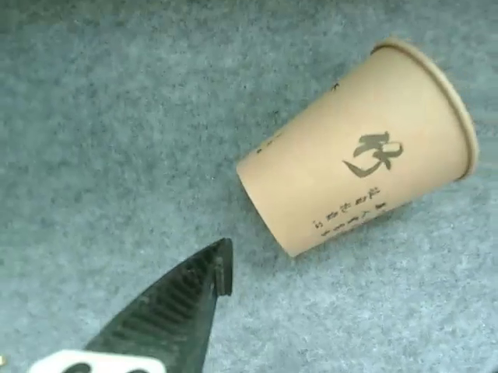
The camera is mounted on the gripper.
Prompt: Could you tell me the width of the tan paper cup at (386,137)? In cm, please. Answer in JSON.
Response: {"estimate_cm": 5.9}

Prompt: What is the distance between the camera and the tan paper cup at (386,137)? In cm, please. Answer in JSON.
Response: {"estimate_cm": 14.1}

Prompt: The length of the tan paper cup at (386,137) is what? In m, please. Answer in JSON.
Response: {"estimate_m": 0.089}

